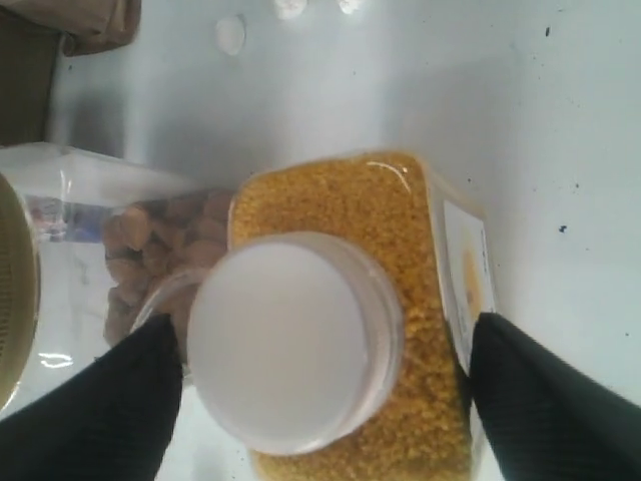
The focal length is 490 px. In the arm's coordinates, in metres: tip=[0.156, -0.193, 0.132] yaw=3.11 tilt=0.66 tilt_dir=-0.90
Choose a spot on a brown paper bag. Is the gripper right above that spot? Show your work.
Brown paper bag: pixel (96, 25)
Spot straight below the gripper: (326, 349)
Offset right in the image ≈ -0.224 m
Offset up in the image ≈ 0.188 m
Image right, in the arm's axes = (cos(yaw), sin(yaw)) = (cos(3.11), sin(3.11)) = (-1.000, 0.032)
Image up, in the arm's axes = (-sin(yaw), cos(yaw)) = (-0.032, -1.000)
Move = offset right × image right + offset up × image up = -0.224 × (-1.000, 0.032) + 0.188 × (-0.032, -1.000) = (0.218, -0.195) m
Target = tip + move = (0.156, -0.193) + (0.218, -0.195) = (0.374, -0.388) m
Length of the move = √(0.218² + (-0.195)²) = 0.292 m
Lined up (within 0.02 m)? 0.292 ≥ 0.02, so no
